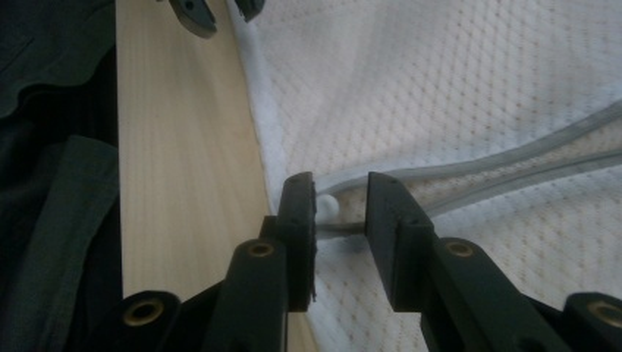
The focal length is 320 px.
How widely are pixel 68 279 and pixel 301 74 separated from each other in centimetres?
18.0

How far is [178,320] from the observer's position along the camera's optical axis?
56 mm

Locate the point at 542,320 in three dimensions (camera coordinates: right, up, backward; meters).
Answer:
(0.037, -0.023, -0.050)

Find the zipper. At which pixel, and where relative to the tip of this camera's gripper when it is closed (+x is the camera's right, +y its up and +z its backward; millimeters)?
(514, 157), offset (80, 14, -25)

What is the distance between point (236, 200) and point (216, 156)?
0.083 feet

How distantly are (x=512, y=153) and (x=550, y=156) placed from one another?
0.016 m

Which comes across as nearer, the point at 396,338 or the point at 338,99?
the point at 396,338

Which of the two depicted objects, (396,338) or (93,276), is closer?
(396,338)

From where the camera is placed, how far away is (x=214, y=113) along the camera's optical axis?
0.539 ft

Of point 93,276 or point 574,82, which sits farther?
point 93,276

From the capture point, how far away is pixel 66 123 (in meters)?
0.220

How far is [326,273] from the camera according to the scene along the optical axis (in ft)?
0.445

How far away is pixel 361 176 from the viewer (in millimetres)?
134

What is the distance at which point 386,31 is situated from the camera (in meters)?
0.170

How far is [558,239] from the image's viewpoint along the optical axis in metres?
0.129

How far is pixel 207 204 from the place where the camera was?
0.149 meters

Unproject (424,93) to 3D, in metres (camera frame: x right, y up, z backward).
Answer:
(0.056, 0.041, -0.156)

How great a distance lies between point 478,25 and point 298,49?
0.095 m
